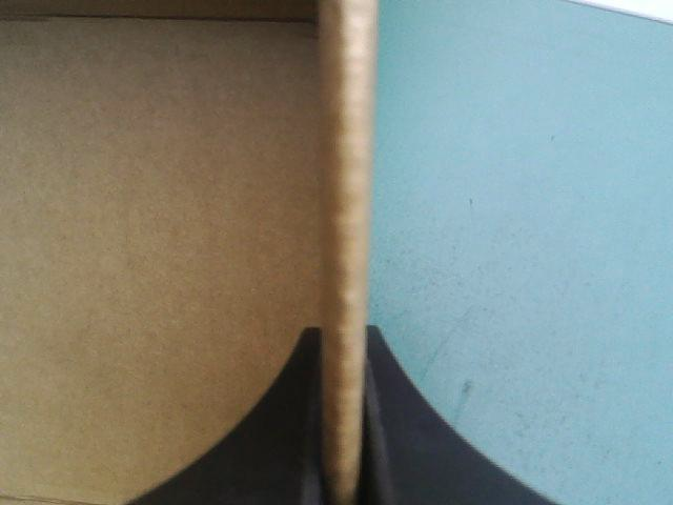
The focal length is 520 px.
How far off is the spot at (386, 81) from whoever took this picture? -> 471 mm
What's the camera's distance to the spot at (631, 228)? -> 407 mm
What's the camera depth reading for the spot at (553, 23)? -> 471 mm
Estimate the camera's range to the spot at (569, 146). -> 434 mm
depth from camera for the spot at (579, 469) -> 357 mm
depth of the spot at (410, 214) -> 430 mm
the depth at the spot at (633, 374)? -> 373 mm
